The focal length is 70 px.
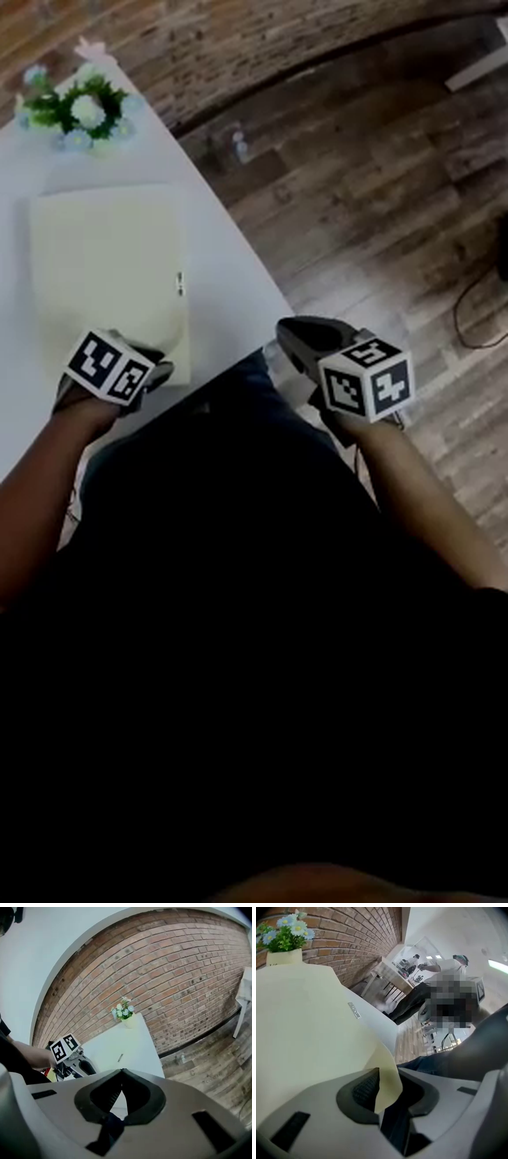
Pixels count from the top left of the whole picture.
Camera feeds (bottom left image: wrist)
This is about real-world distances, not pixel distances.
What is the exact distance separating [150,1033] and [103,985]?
2.050ft

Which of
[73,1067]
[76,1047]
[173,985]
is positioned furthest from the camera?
[173,985]

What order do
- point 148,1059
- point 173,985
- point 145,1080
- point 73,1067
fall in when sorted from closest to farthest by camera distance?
1. point 145,1080
2. point 73,1067
3. point 148,1059
4. point 173,985

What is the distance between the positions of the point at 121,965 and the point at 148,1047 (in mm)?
566

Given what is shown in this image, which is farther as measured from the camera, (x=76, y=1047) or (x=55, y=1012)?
(x=55, y=1012)

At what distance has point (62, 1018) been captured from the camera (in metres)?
0.657

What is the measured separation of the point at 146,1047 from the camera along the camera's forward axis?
32.3 centimetres

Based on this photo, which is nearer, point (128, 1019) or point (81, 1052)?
point (81, 1052)

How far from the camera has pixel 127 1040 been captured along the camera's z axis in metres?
0.444

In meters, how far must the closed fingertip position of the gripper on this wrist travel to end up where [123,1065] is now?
0.238

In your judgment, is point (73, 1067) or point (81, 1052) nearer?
point (73, 1067)

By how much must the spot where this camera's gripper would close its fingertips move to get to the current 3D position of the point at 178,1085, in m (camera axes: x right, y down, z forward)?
(0.061, -0.006, -0.053)

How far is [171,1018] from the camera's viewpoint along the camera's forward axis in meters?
0.657

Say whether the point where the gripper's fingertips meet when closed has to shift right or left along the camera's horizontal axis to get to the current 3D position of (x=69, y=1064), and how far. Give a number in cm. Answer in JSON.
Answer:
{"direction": "left", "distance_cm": 16.3}

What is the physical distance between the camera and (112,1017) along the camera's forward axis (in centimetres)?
66.4

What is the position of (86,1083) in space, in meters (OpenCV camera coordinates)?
(-0.035, 0.047, 0.055)

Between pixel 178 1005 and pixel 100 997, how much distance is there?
686mm

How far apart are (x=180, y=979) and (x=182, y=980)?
26 mm

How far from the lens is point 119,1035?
0.534m

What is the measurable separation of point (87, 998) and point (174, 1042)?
1051 mm

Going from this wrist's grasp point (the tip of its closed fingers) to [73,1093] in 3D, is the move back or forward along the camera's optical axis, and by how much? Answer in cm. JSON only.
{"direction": "back", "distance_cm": 6.7}

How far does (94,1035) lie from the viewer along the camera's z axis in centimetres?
78.8

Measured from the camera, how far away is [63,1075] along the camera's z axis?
0.193 m

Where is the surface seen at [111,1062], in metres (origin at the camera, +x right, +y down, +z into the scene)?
(-0.081, 0.163, 0.384)

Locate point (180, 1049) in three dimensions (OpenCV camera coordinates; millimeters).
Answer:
(754, 233, 899)

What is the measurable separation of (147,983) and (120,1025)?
40.1cm

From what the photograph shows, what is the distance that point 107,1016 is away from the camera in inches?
25.73
